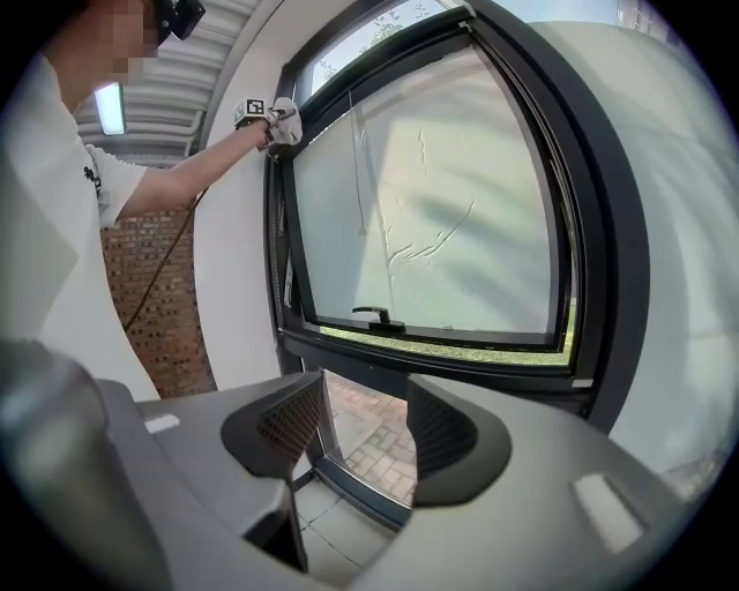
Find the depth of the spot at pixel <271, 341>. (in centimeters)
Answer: 60.6
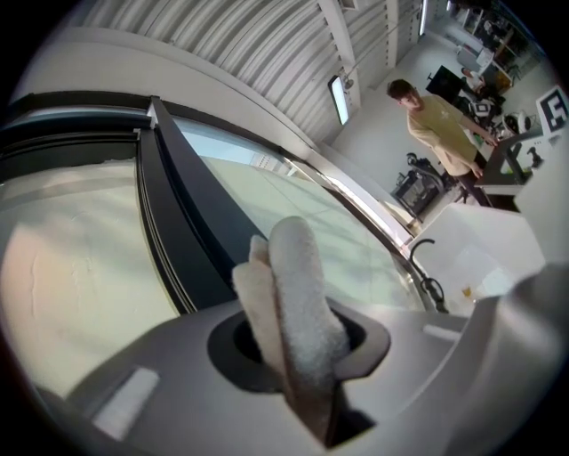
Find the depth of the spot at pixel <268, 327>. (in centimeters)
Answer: 5.7
